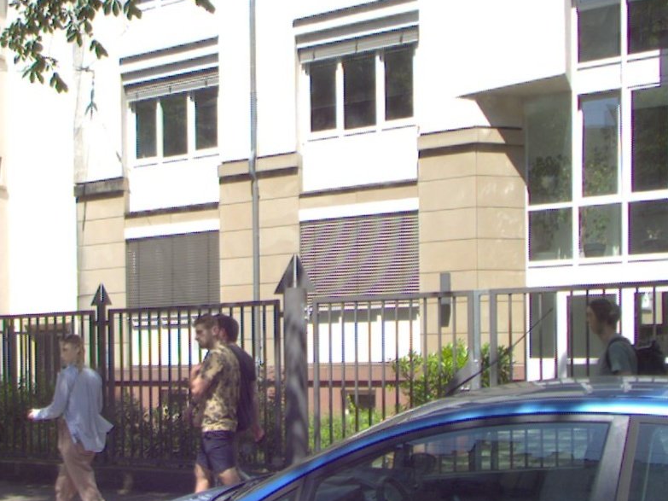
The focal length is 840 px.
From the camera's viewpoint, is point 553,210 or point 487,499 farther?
point 553,210

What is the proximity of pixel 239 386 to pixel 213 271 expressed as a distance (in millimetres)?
9298

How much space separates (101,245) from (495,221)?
770cm

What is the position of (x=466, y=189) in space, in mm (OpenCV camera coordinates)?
(2051, -890, 14077)

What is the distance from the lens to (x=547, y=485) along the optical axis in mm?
4149

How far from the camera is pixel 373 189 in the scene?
14.7 metres

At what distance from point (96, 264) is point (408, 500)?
44.3ft

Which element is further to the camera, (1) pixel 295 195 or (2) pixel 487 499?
(1) pixel 295 195

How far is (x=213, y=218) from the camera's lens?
51.7ft

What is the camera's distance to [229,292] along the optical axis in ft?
50.7

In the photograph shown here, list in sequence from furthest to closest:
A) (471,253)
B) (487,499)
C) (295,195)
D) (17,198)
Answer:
(17,198) → (295,195) → (471,253) → (487,499)

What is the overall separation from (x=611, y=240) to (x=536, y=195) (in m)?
1.54

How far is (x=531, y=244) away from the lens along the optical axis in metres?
15.3

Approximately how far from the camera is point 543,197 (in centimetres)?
1474

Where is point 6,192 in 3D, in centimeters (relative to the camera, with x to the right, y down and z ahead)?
(-1010, -177, 2520)

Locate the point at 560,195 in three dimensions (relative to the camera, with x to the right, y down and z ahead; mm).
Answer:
(3630, -805, 14592)

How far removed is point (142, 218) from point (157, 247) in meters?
0.64

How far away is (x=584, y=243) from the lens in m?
15.2

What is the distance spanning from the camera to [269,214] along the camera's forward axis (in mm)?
15339

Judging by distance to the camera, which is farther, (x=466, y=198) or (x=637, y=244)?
(x=637, y=244)

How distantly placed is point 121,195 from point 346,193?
15.7 feet

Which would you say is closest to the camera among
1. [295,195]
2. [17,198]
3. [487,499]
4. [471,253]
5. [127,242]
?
[487,499]

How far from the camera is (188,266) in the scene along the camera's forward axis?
15937 mm
